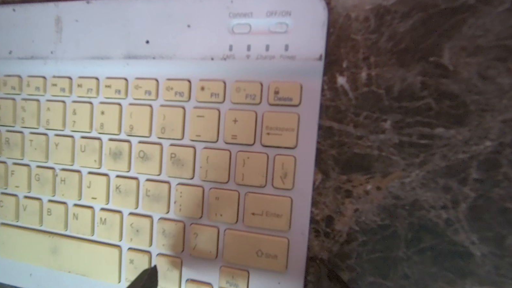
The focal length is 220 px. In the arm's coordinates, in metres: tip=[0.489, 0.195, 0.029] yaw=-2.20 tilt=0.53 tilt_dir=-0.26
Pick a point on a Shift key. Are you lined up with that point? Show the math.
Shift key: at (250, 249)
Where the gripper would land: (238, 273)
Error right in the picture ≈ 0.006 m
Error up in the picture ≈ 0.011 m
Picture right, in the arm's axes = (cos(yaw), sin(yaw)) = (cos(-2.20), sin(-2.20)) = (-0.589, -0.808)
Picture up, in the arm's axes = (-sin(yaw), cos(yaw)) = (0.808, -0.589)
Move = error right * picture right + error up * picture up = 0.006 * (-0.589, -0.808) + 0.011 * (0.808, -0.589) = (0.005, -0.011) m
Target = tip + move = (0.489, 0.195) + (0.005, -0.011) = (0.494, 0.184) m
Distance to move = sqrt(0.005^2 + (-0.011)^2) = 0.012 m
Lined up (within 0.02 m)? 0.012 < 0.02, so yes
